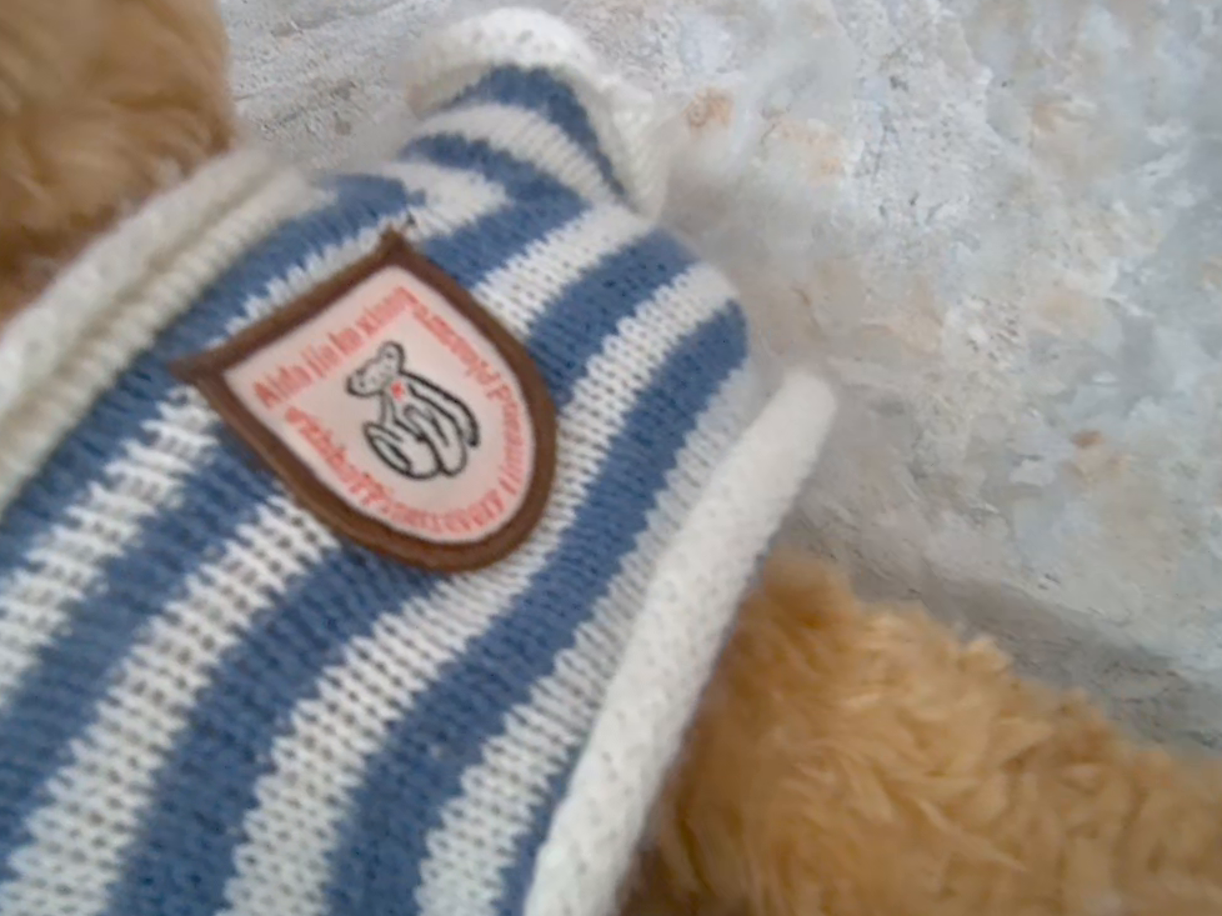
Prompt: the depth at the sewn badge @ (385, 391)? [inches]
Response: 3.8 in, roughly.

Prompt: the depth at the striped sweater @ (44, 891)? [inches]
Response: 3.0 in, roughly.

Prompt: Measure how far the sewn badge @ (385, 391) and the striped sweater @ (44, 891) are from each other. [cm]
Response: ~5.7 cm

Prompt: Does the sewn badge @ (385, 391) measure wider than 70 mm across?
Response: no

